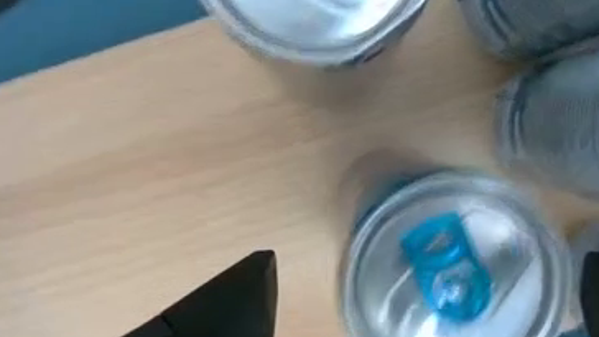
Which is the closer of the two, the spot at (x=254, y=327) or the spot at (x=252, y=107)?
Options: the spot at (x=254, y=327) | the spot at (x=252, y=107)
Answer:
the spot at (x=254, y=327)
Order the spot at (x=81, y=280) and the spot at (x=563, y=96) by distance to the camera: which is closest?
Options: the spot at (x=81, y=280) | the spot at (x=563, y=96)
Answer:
the spot at (x=563, y=96)
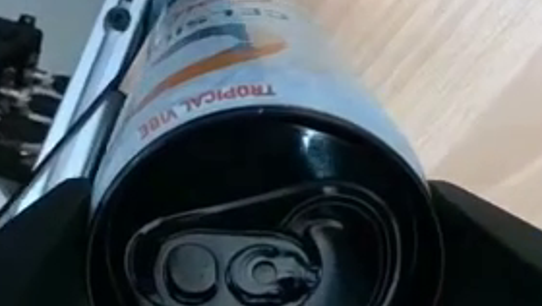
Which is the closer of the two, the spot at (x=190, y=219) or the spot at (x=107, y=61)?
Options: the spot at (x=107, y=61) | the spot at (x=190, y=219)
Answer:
the spot at (x=190, y=219)
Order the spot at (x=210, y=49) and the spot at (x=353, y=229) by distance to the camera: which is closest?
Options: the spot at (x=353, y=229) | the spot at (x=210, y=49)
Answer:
the spot at (x=353, y=229)
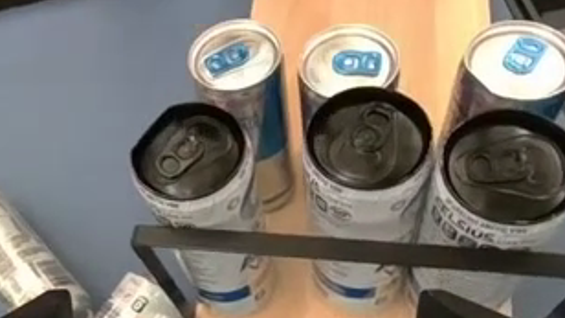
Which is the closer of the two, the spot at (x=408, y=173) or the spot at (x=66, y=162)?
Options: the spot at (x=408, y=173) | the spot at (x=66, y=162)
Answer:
the spot at (x=408, y=173)
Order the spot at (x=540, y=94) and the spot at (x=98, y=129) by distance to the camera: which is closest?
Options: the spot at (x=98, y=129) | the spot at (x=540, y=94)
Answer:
the spot at (x=540, y=94)
